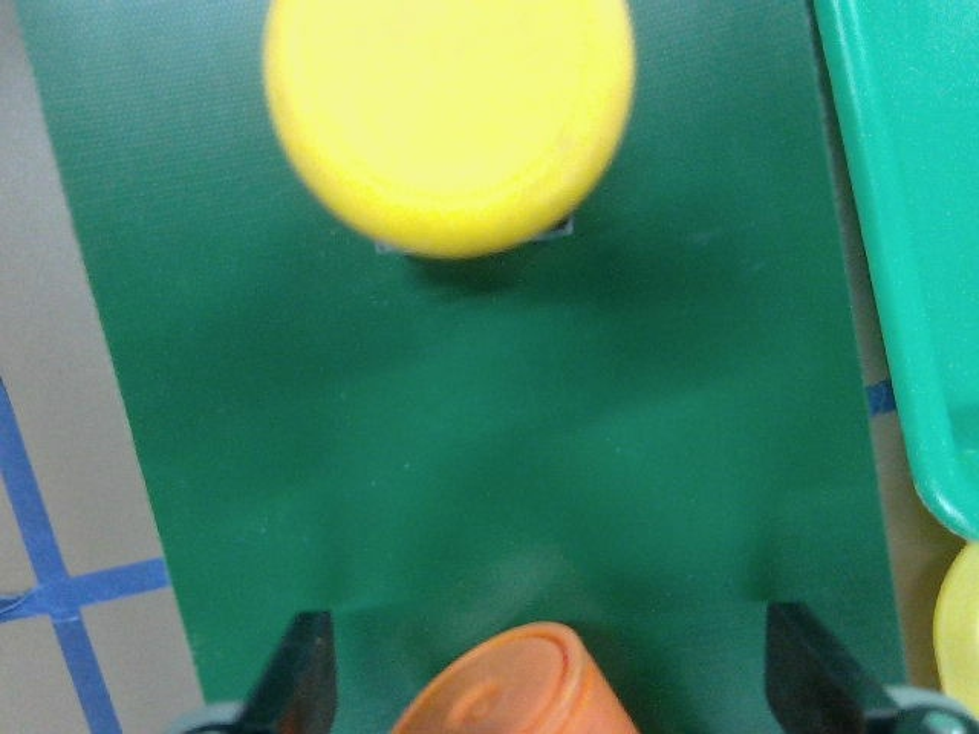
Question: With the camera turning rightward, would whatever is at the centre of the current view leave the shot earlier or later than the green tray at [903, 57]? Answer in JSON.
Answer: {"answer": "earlier"}

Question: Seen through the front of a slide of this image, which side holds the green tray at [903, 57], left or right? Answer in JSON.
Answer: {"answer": "right"}

